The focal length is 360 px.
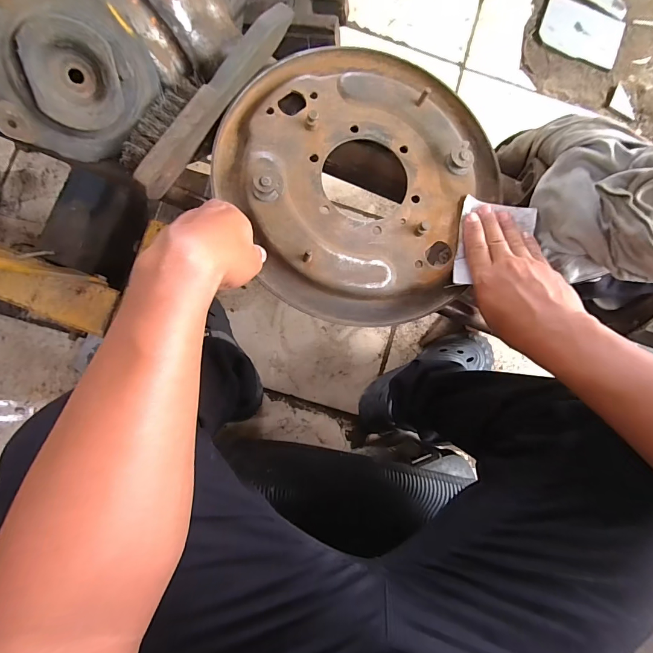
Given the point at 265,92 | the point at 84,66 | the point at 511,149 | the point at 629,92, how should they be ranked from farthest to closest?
the point at 629,92 → the point at 511,149 → the point at 265,92 → the point at 84,66

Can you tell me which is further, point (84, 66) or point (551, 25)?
point (551, 25)

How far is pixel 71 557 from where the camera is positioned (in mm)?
168

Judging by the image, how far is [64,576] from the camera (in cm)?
16.6

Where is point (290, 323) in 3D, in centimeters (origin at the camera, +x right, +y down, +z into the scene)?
(-7.1, -0.7, 71.8)

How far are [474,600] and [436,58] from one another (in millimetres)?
972

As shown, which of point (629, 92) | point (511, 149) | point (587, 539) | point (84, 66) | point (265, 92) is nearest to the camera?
point (587, 539)

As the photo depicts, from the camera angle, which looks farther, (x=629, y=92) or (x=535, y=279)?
(x=629, y=92)

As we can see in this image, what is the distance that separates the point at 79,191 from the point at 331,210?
42.0 centimetres

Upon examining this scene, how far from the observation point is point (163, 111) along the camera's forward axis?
34.8 cm

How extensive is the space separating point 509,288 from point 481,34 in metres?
0.812

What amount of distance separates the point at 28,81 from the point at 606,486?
22.30 inches

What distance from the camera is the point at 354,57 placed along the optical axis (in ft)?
1.334

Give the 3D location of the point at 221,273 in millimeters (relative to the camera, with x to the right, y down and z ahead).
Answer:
(-71, -35, 245)

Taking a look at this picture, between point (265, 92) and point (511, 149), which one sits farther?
point (511, 149)

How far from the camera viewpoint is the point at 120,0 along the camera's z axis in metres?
0.333

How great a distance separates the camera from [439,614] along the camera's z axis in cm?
30.5

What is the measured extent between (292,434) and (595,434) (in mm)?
505

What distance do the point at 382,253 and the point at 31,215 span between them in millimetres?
713

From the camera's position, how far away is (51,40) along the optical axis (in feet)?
0.961

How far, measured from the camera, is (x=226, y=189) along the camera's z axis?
37.1cm

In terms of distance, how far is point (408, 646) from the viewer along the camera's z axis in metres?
0.293

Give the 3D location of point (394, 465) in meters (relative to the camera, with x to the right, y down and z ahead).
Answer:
(0.095, 0.193, 0.505)
